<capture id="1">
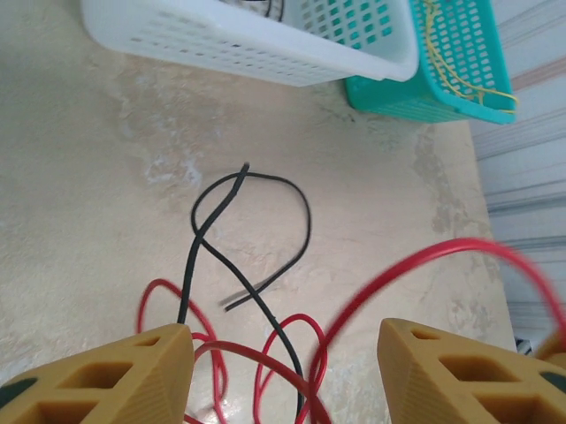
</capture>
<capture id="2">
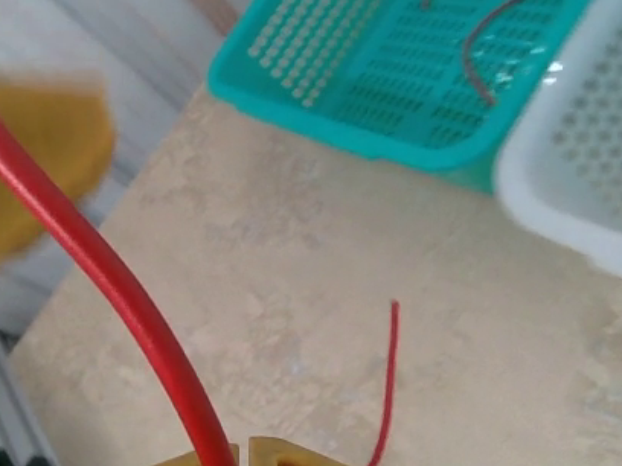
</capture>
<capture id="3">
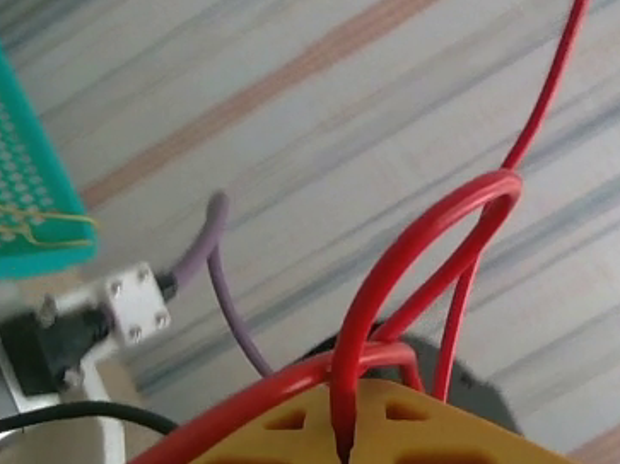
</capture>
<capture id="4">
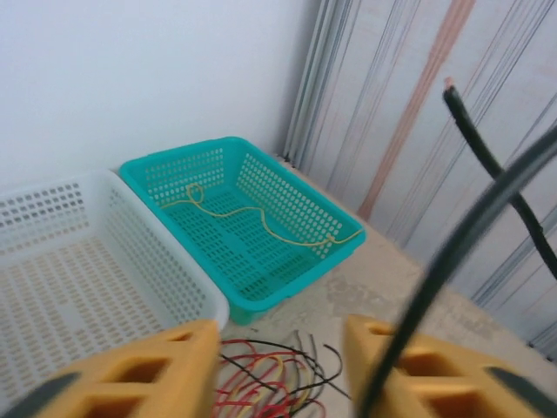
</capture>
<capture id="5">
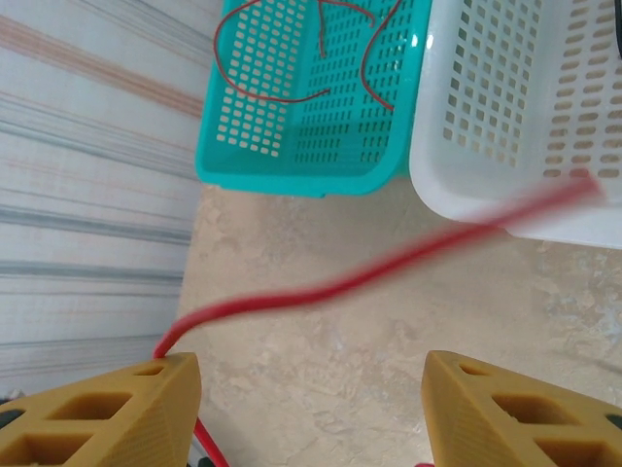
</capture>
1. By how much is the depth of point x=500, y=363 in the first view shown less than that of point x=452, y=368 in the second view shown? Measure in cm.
31.5 cm
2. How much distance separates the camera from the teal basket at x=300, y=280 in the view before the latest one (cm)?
43.9 cm
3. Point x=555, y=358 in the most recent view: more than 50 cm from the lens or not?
no
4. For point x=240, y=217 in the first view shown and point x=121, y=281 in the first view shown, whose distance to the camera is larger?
point x=240, y=217 in the first view shown
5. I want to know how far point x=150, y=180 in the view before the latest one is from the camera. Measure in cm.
59.7 cm
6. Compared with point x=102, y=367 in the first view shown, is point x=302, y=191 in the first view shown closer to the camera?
no
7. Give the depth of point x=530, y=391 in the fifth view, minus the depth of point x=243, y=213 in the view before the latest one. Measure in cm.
-60.2 cm
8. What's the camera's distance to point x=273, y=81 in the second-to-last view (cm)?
82.1 cm
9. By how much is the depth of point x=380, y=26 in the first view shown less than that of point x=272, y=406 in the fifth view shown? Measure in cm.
14.5 cm
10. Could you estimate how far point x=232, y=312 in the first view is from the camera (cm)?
25.1 cm
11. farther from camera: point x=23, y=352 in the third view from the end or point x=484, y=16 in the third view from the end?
point x=484, y=16 in the third view from the end
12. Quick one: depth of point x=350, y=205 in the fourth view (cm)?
84.7 cm
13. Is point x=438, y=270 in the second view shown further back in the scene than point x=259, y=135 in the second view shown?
no
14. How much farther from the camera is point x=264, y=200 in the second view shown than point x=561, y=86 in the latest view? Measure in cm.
27.1 cm
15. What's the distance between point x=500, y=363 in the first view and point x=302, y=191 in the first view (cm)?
26.0 cm
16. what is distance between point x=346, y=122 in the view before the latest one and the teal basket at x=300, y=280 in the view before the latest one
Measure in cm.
47.0 cm
